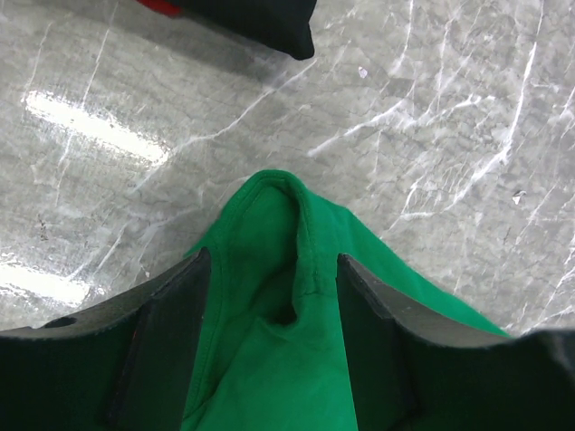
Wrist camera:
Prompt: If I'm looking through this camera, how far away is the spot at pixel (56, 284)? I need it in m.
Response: 0.172 m

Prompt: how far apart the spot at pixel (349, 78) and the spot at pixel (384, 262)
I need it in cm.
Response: 12.3 cm

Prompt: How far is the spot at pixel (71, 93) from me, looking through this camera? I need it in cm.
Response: 16.8 cm

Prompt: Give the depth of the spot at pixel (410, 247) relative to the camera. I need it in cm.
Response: 25.5 cm

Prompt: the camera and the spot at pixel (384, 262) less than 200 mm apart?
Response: no

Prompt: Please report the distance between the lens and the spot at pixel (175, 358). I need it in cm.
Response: 10.6 cm

